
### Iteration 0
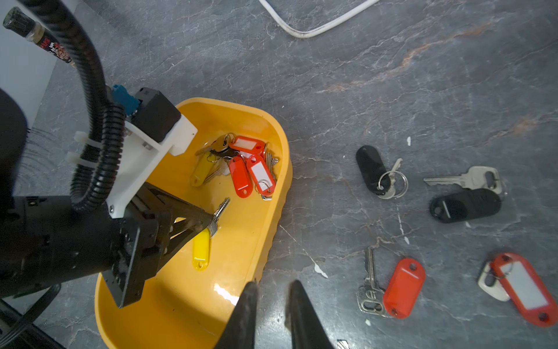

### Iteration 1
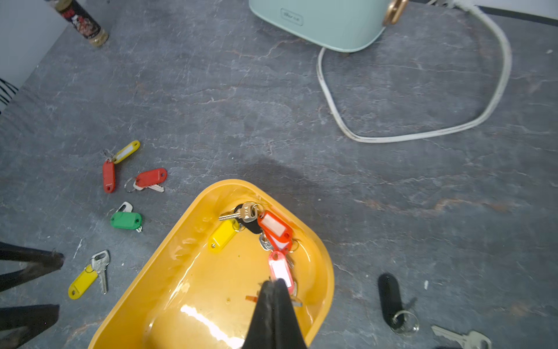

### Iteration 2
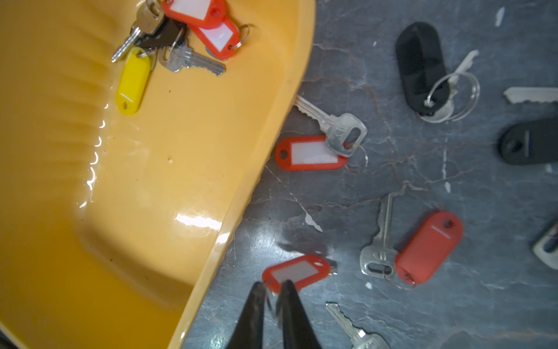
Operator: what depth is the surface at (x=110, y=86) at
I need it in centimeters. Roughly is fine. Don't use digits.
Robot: sixteen centimetres
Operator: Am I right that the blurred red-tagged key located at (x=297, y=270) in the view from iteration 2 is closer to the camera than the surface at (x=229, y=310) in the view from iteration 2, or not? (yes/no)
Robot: yes
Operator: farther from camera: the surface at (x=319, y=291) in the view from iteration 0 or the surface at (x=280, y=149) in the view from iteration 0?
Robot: the surface at (x=280, y=149) in the view from iteration 0
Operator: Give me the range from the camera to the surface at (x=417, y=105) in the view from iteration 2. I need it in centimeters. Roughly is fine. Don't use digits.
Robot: eleven centimetres
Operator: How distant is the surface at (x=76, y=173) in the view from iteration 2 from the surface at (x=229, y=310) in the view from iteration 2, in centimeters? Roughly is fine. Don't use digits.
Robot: seventeen centimetres
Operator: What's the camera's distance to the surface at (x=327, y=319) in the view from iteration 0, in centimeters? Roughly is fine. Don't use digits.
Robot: nineteen centimetres
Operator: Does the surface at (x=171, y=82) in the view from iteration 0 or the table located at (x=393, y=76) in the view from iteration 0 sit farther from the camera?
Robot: the surface at (x=171, y=82) in the view from iteration 0
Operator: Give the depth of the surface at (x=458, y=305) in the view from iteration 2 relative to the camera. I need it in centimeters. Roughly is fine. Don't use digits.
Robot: thirteen centimetres
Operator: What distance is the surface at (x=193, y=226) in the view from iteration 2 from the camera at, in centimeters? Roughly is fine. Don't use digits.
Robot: sixteen centimetres
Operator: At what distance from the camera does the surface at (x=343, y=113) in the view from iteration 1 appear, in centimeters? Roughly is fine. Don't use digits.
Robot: twenty-nine centimetres
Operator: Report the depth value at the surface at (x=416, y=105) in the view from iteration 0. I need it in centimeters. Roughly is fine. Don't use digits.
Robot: twenty centimetres
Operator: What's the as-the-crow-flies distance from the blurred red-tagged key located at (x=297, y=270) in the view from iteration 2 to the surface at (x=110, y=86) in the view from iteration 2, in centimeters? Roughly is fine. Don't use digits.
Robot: nineteen centimetres
